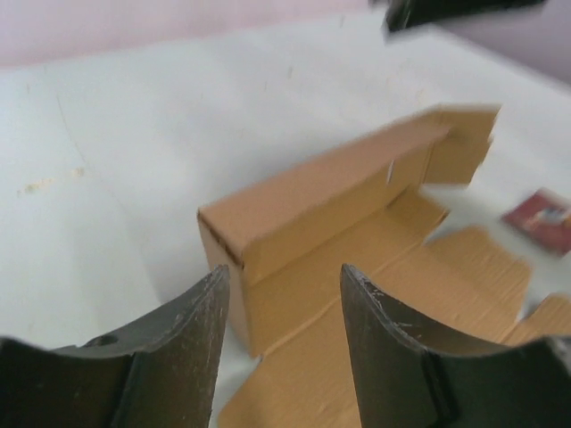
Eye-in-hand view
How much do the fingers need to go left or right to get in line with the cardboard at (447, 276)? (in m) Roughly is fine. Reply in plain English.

Seen from the wrist camera, the cardboard at (447, 276) is offset from the fingertips by 0.13m right.

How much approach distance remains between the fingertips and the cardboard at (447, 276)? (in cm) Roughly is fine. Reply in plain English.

In the pointing direction, the distance still to close between the jaws and the cardboard at (447, 276) is 6cm.

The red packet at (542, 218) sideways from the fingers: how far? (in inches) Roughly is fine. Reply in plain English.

Compared with the fingertips, the red packet at (542, 218) sits off to the side by 10in right.

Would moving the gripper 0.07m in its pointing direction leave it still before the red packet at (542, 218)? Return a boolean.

True

